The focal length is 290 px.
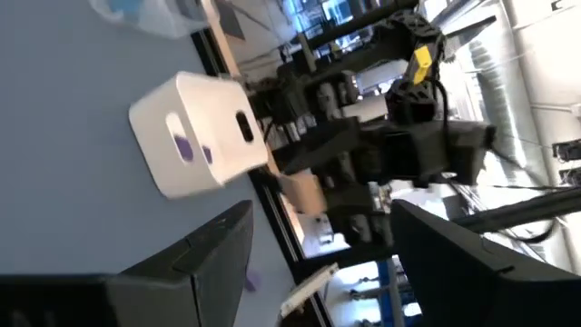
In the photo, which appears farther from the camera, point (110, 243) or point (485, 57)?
point (485, 57)

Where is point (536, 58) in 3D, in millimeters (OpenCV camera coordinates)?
(2517, -1116, 3011)

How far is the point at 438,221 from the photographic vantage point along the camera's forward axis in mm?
85

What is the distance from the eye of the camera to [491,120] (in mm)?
3508

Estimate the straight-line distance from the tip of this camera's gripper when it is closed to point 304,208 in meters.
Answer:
0.142

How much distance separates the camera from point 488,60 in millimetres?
3349

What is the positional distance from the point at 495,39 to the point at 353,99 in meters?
3.941

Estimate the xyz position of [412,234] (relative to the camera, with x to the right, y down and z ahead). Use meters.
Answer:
(0.036, 0.021, 0.088)

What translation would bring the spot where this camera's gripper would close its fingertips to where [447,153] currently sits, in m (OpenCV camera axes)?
(0.144, -0.032, 0.183)

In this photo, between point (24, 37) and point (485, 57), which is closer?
point (24, 37)

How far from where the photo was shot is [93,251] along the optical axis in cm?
25.7

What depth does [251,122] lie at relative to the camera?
495 millimetres

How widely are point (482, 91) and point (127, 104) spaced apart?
13.444 ft

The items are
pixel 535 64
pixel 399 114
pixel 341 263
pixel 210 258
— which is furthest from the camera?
pixel 535 64

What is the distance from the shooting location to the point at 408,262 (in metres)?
0.091

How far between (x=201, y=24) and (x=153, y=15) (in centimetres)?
9.6

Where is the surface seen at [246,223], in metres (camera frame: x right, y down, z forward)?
(-0.015, 0.019, 0.096)

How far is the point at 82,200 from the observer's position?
0.860ft

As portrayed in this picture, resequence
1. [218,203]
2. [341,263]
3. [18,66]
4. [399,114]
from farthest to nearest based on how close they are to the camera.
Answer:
[341,263], [218,203], [399,114], [18,66]

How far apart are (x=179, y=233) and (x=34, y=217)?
0.517ft

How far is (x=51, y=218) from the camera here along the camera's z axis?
234 millimetres

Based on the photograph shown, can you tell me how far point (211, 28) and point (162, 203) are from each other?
40.7 centimetres

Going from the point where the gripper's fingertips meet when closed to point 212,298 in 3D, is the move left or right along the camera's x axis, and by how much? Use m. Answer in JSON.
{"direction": "left", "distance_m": 0.029}

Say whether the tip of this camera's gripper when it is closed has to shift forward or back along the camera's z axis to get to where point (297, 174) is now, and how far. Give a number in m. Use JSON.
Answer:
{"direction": "forward", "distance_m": 0.143}

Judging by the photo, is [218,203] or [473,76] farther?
[473,76]

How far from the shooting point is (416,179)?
0.903ft
